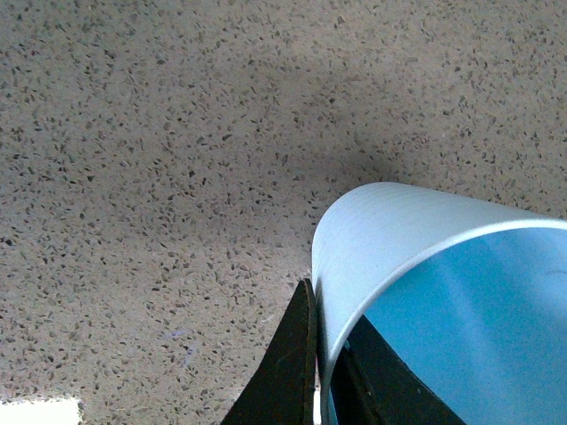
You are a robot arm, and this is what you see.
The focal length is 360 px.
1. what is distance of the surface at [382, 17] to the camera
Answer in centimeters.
16.2 centimeters
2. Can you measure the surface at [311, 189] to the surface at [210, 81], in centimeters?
6.3 centimeters
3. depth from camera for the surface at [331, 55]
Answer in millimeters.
159 millimeters
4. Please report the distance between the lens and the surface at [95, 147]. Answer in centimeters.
14.7 centimeters
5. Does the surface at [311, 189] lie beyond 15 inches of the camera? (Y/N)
N
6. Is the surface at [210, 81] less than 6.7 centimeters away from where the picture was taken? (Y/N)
N
